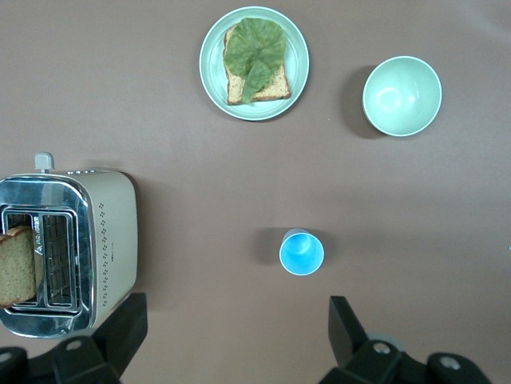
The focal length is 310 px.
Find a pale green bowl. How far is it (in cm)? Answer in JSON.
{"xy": [402, 98], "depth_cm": 57.3}
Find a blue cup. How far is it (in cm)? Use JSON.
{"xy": [302, 252], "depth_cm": 61.1}
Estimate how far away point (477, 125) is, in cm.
58.7
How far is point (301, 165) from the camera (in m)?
0.605
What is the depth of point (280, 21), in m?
0.558
